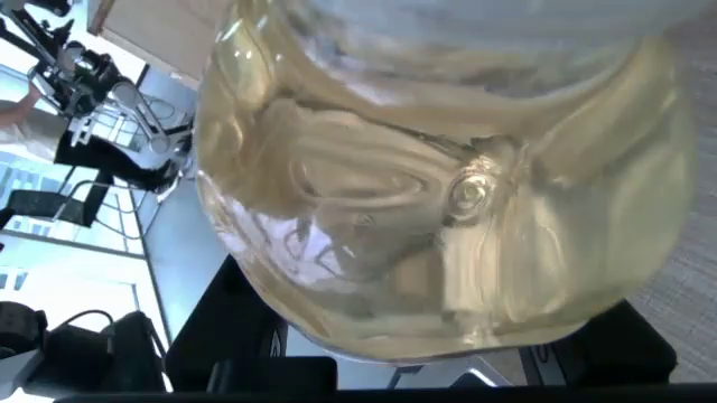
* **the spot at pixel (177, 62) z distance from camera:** 75cm.
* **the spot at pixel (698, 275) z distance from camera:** 21cm.
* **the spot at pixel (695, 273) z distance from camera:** 21cm.
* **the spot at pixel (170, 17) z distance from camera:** 71cm.
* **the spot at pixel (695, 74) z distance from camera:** 25cm.
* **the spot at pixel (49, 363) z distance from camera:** 42cm.
